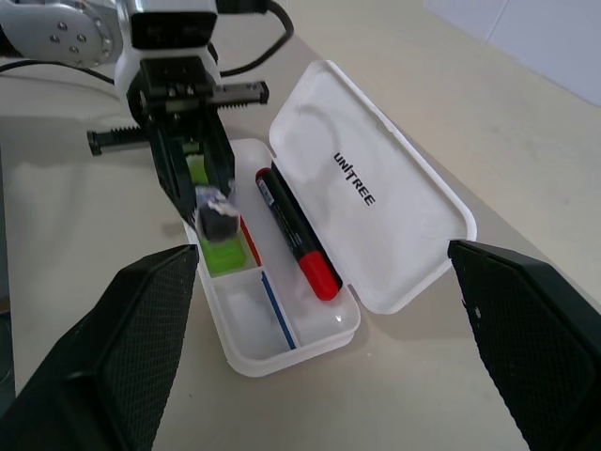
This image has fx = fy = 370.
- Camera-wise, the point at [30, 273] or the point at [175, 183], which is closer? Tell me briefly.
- The point at [175, 183] is nearer.
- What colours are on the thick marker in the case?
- Black and red
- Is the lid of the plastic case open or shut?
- The lid is open and lies flat beside the case.
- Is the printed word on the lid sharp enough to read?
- Yes, the lettering is clear enough to read as "UNITREE".
